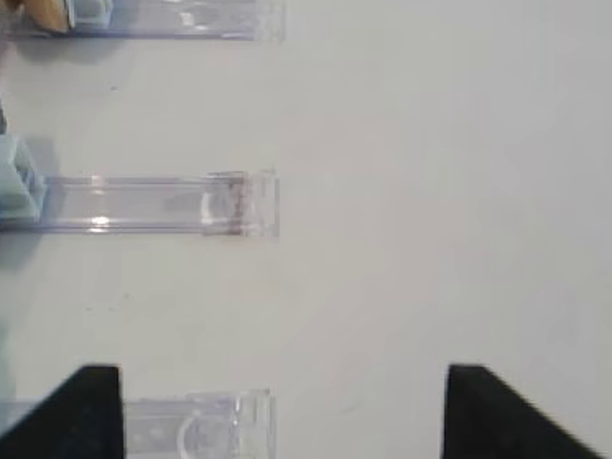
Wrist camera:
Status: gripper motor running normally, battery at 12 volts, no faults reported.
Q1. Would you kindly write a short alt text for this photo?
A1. Clear plastic strips extend from the left across a pale surface, with dark gripper tips at the bottom edge.

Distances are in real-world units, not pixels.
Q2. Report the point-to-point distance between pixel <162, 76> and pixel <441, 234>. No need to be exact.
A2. 17 centimetres.

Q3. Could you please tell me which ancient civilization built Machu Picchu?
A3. Machu Picchu was built by the Inca civilization in the fifteenth century.

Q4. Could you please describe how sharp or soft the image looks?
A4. The image looks rather soft and slightly blurry, with little fine detail.

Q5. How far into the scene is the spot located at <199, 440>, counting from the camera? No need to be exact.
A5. 30 centimetres.

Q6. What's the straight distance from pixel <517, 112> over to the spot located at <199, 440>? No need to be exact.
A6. 24 centimetres.

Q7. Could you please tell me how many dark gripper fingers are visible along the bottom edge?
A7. Two gripper fingers

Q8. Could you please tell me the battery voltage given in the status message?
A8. 12 volts

